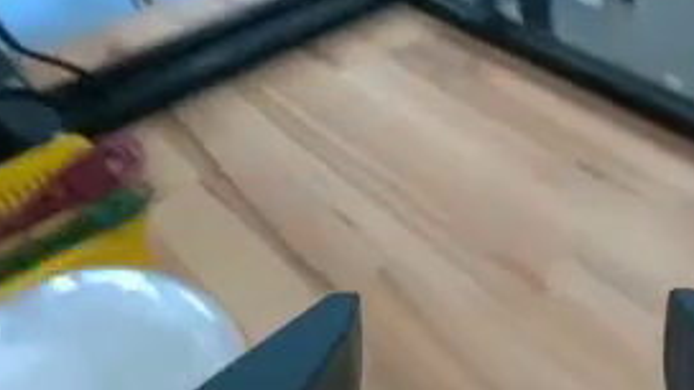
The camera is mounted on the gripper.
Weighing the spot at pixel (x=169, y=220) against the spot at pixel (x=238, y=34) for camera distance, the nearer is the spot at pixel (x=169, y=220).
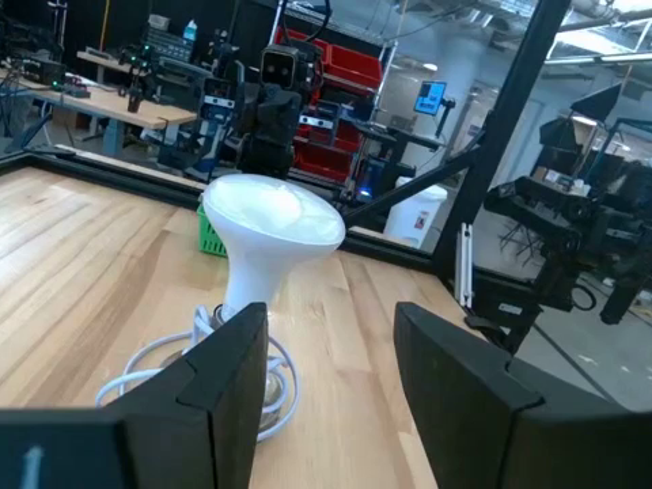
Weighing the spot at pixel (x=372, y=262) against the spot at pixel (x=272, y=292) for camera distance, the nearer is the spot at pixel (x=272, y=292).
